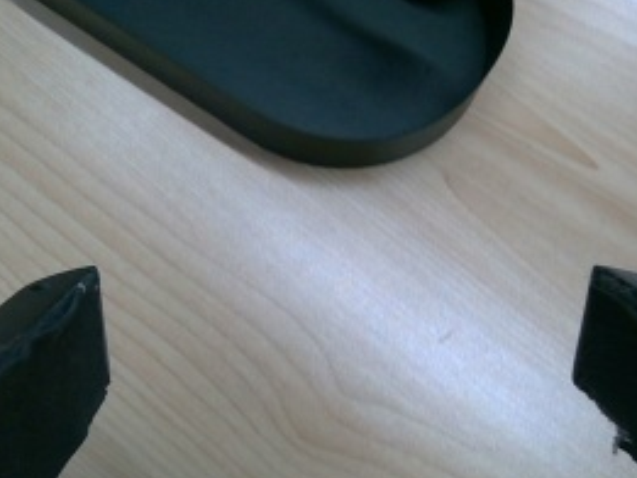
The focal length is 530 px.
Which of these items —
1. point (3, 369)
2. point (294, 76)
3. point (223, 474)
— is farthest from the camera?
point (294, 76)

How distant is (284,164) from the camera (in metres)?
0.25

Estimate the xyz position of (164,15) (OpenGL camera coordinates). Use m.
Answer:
(-0.079, 0.114, -0.271)

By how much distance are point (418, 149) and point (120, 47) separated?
6.03 inches

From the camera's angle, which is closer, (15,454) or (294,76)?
(15,454)

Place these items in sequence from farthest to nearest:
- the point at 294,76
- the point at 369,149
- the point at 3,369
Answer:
the point at 294,76 → the point at 369,149 → the point at 3,369

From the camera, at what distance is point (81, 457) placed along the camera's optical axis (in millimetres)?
205

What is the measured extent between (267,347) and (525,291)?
118 mm

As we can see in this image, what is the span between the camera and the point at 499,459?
0.22m

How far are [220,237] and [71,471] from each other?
11.4cm

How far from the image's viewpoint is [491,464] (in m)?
0.22

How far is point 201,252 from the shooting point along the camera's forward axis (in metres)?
0.23

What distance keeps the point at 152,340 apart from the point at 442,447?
12.9cm

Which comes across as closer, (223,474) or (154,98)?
(223,474)

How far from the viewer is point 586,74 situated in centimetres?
27.9

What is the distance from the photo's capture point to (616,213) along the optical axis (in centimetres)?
25.7

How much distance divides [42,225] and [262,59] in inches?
5.17

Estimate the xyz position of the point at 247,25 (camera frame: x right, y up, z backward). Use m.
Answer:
(-0.036, 0.109, -0.272)

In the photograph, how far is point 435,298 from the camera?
237 millimetres

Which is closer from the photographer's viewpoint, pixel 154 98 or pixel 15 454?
pixel 15 454

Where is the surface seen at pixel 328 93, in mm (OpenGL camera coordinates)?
(4, 71, -263)

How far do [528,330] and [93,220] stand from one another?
0.655ft

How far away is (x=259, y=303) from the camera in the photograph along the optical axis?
23.0 cm
